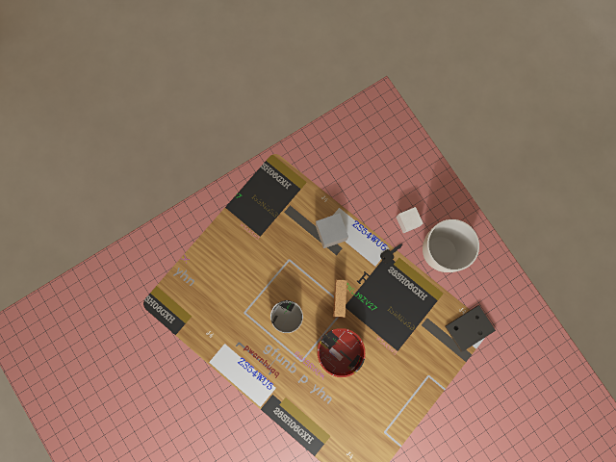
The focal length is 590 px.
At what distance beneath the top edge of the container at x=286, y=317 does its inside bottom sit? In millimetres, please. 49 millimeters.
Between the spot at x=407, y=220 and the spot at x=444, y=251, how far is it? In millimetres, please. 97 millimeters.
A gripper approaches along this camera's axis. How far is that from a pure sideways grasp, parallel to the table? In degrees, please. 81 degrees.
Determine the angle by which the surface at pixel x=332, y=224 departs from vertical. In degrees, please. 90 degrees.
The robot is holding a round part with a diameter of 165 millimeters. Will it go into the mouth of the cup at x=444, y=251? No.
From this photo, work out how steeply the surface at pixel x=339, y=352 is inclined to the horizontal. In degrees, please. 0 degrees.
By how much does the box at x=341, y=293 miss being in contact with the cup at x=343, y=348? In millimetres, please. 21 millimeters.
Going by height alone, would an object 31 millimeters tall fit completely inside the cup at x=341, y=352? Yes.
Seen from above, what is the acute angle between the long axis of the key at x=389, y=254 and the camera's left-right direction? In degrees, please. 37 degrees.
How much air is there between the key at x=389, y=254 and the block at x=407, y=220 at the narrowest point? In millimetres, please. 21 millimeters.
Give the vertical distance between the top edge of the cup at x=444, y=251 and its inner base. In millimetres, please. 95 millimeters.
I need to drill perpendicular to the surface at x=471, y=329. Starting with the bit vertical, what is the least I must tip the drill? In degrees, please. 0 degrees.
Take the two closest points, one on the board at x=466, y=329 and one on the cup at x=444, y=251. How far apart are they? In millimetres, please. 84 millimeters.
